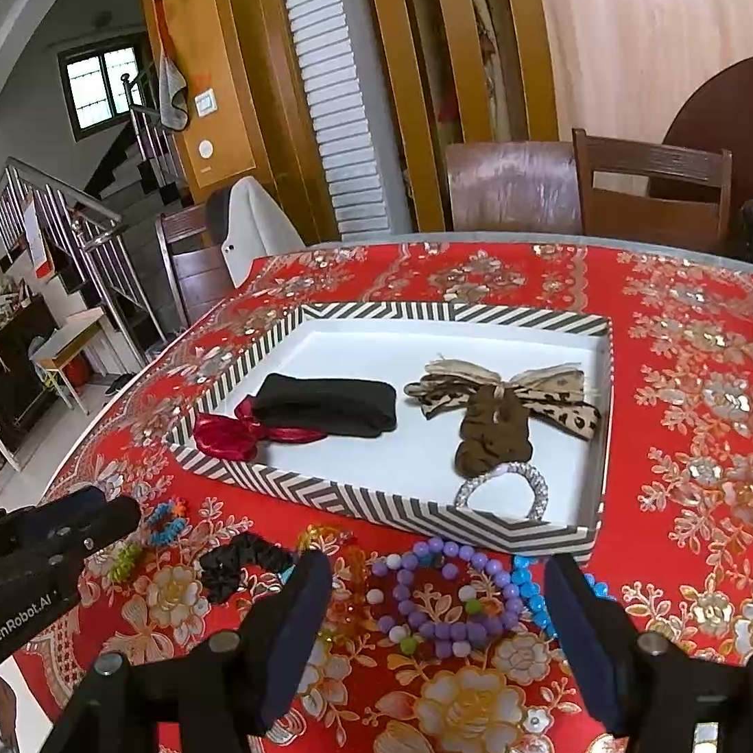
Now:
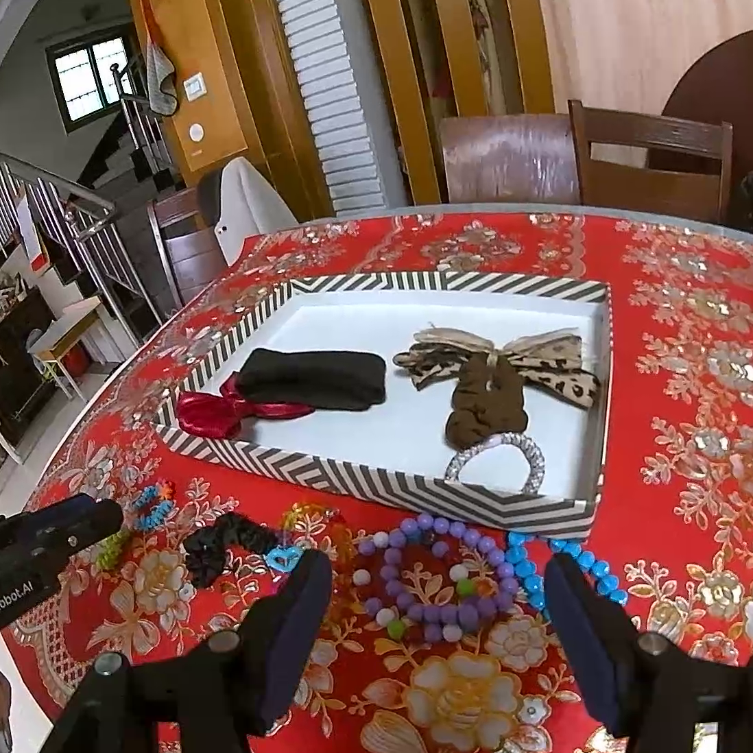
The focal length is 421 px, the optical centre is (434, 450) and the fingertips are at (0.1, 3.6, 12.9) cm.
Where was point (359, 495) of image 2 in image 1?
[372, 519]
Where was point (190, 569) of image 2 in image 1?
[205, 586]
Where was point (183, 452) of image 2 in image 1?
[196, 472]
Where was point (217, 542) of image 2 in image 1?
[233, 561]
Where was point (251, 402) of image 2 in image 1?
[265, 425]
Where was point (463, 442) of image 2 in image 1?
[471, 471]
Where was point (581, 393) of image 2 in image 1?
[583, 424]
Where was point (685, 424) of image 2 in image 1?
[680, 453]
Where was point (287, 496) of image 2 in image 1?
[301, 518]
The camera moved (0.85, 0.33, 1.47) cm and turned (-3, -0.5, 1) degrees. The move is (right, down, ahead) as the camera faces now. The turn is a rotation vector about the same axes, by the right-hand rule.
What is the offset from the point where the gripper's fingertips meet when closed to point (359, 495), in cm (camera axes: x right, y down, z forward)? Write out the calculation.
Match in image 1: (372, 519)
Lens distortion: small
Corrected for the turn = (372, 519) rotated by (3, 0.5, -1) degrees = (377, 497)
Shift in x = 377 - 359 = 18 px
Pixels from centre = 377 - 434 = -57 px
Depth = (focal length * move right - pixels from centre * move ahead) / shift = (421 * 0.85 - (-57) * 1.47) / 18 = (357.85 - (-83.79)) / 18 = 441.64 / 18 = 24.5 cm
Right of the camera = (x - centre x) * depth / focal length = (359 - 434) * 24.5 / 421 = -4.4 cm
Down from the camera = (y - centre y) * depth / focal length = (495 - 450) * 24.5 / 421 = 2.6 cm
From the fingertips = (right, down, depth) - fingertips = (-4.4, 2.6, 24.5) - (0.1, 3.6, 12.9) = (-4.5, -1.0, 11.6) cm
Between the fingers? no
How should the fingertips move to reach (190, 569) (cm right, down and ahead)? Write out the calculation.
Match in image 1: (205, 586)
Lens distortion: too large to triangulate
Depth by eye: about 22.1 cm
Right of the camera: about -15.1 cm
Down from the camera: about 7.3 cm
From the fingertips = (right, down, depth) - fingertips = (-15.1, 7.3, 22.1) - (0.1, 3.6, 12.9) = (-15.2, 3.7, 9.2) cm
Between the fingers? no
